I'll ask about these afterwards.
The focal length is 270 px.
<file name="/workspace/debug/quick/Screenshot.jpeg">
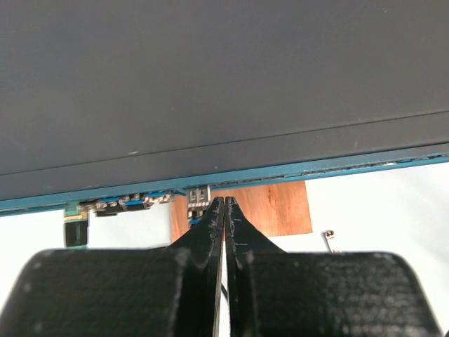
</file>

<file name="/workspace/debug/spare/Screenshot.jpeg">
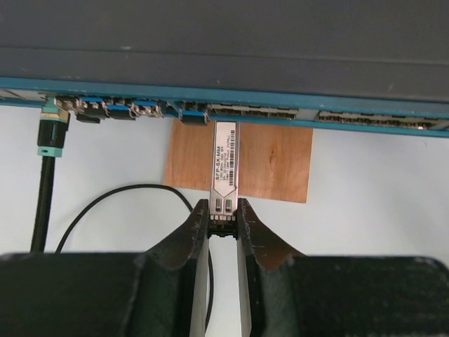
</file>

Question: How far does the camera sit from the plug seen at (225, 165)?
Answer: Approximately 14.1 cm.

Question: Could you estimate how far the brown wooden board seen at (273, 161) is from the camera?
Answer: Approximately 41.6 cm.

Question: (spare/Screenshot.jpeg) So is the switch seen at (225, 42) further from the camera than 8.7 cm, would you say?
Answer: Yes.

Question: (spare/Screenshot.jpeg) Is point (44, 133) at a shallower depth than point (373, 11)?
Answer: No.

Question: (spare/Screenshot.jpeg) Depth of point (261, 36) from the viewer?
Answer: Approximately 12.4 cm.

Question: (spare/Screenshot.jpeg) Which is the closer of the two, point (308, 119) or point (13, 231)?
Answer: Point (308, 119).

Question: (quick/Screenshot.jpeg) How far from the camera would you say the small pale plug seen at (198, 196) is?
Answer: Approximately 15.7 cm.

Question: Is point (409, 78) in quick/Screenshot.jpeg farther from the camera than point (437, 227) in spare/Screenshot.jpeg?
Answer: No.

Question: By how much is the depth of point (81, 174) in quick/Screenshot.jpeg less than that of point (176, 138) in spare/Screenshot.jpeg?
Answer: 27.2 cm.

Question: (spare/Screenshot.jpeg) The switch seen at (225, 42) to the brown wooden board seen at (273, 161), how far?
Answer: Approximately 30.3 cm.

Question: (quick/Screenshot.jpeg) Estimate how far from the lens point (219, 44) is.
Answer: Approximately 16.3 cm.

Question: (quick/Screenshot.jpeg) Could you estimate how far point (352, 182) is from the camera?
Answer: Approximately 44.2 cm.

